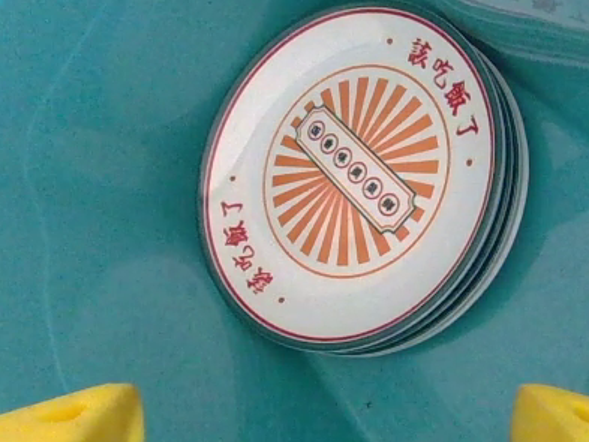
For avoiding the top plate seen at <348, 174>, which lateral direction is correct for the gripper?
left
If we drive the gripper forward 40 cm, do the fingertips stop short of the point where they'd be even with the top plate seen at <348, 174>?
no
